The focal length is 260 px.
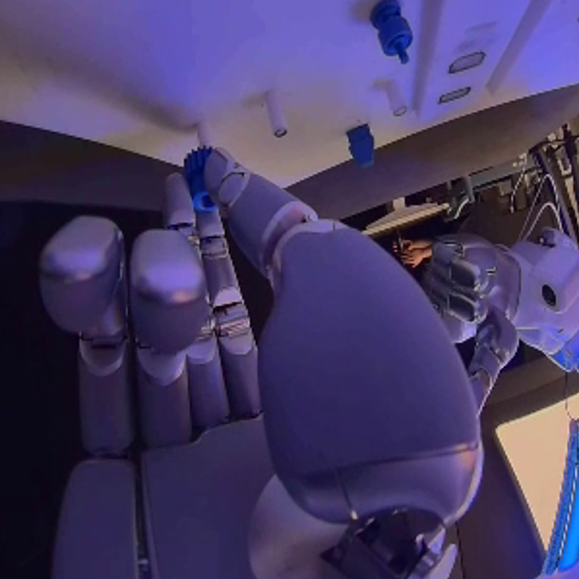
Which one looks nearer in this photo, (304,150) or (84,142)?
(84,142)

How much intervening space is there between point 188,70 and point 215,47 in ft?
0.048

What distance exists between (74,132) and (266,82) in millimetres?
96

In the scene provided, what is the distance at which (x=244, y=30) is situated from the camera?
0.077 metres

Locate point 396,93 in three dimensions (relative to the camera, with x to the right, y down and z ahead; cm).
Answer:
(6.5, -9.2, 13.1)

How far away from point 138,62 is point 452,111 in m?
0.225

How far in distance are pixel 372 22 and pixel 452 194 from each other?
5.168 feet

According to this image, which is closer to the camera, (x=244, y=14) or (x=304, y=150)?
(x=244, y=14)

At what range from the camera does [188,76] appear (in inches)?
3.51

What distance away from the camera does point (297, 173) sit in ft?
0.806

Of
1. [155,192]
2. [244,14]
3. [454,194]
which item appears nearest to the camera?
[244,14]

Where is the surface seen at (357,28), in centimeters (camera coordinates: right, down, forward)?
(3.1, -8.8, 8.7)

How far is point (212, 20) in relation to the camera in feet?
0.223

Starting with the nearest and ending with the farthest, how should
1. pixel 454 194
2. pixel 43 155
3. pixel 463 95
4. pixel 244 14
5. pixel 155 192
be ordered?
pixel 244 14
pixel 43 155
pixel 463 95
pixel 155 192
pixel 454 194

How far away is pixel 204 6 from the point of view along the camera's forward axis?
0.062 metres

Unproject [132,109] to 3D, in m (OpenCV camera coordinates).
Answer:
(-0.071, -0.065, 0.093)

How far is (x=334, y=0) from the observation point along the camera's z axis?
72 millimetres

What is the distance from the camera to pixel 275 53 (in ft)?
0.303

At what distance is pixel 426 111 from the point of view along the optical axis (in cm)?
16.0

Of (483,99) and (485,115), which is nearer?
(483,99)

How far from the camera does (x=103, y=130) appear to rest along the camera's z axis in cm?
9.7
